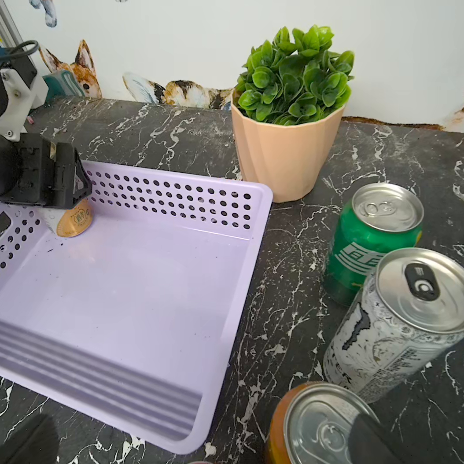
<question>Does the green can at (381, 216) lie on the left-hand or right-hand side of the gripper?</question>
<answer>Right.</answer>
<question>How far to go forward till I'm level with the silver can at (416, 307)? A rough figure will do.</question>
<answer>8 cm.</answer>
<question>Looking down the gripper's axis, how far ahead of the tips is the green can at (381, 216)? A rough figure will do.</question>
<answer>17 cm.</answer>
<question>Determine the left-right offset of the silver can at (416, 307) from the fingertips. A rough figure will do.</question>
<answer>Right: 12 cm.</answer>
<question>teleop check: sideways distance from claw to the orange can at (308, 458)? A rough figure will do.</question>
<answer>Right: 6 cm.</answer>
<question>How far in the gripper's pointing direction does the orange can at (308, 458) lie beyond the fingertips? A rough figure will do.</question>
<answer>4 cm.</answer>
<question>From the tips of the fingers, how far forward along the approach axis is the basket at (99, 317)? A rough figure will do.</question>
<answer>23 cm.</answer>
